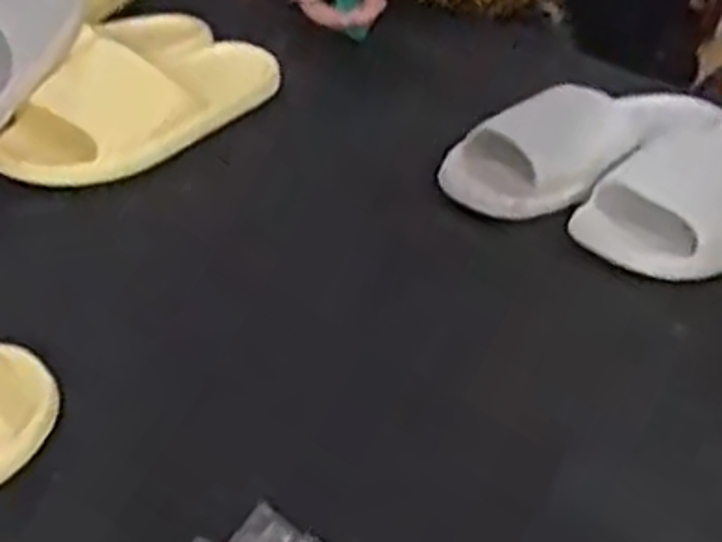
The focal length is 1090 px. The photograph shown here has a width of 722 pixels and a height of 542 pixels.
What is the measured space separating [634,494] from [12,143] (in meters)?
0.54

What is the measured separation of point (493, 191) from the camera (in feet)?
2.71

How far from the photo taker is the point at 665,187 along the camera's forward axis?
806mm

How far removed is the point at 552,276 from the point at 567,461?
0.534ft

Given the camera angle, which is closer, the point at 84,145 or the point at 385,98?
the point at 84,145

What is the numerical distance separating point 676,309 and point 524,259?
0.11 m

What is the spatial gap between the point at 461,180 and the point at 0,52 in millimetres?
370

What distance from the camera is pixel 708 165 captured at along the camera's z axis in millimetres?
832

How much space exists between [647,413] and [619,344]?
6.0 cm

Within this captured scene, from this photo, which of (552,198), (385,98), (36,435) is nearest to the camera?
(36,435)

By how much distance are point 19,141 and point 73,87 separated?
5.9 cm

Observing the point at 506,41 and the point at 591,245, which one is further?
the point at 506,41

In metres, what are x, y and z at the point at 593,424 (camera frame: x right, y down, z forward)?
(0.136, 0.090, 0.628)

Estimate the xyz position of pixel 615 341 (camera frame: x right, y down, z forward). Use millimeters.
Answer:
(160, 44, 676)

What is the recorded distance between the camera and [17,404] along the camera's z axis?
599 mm

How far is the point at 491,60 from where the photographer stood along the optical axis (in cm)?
122.5

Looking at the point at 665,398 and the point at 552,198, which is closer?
the point at 665,398

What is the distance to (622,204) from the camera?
80.6cm

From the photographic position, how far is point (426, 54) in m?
1.19

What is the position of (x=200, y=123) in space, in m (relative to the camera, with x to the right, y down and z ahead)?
(-0.129, -0.120, 0.887)

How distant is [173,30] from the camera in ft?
3.33

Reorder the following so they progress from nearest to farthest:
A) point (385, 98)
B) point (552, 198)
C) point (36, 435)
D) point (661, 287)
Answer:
1. point (36, 435)
2. point (661, 287)
3. point (552, 198)
4. point (385, 98)

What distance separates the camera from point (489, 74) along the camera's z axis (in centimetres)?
122.7
